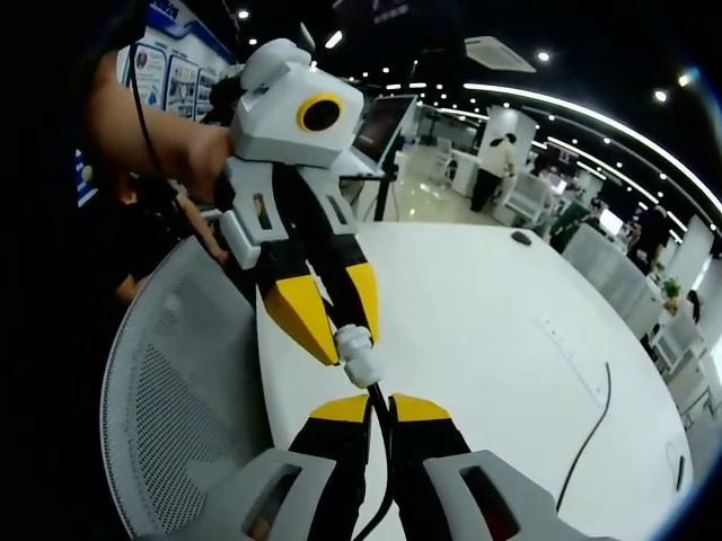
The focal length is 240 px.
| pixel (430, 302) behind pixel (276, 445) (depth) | 24.9 cm |
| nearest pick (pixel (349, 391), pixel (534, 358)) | Pixel (349, 391) |
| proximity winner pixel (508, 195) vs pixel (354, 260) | Pixel (354, 260) |
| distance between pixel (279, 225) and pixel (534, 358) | 49.9 cm |
